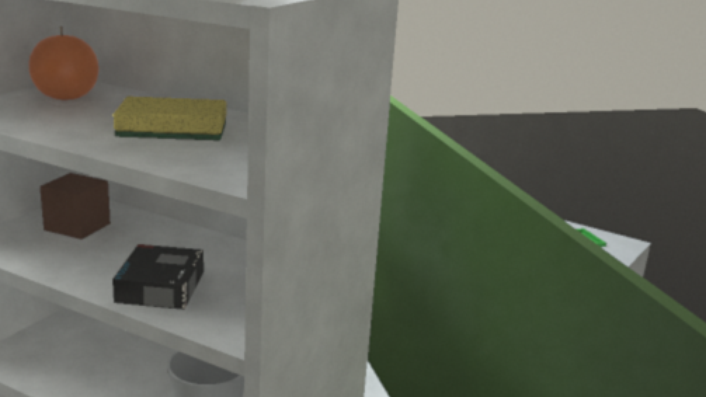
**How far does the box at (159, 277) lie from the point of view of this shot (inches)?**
32.4

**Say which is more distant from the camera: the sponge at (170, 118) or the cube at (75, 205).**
cube

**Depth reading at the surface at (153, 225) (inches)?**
40.0

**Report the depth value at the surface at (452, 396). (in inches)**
56.8

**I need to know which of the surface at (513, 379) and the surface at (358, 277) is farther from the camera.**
surface at (513, 379)

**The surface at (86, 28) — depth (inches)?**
40.0

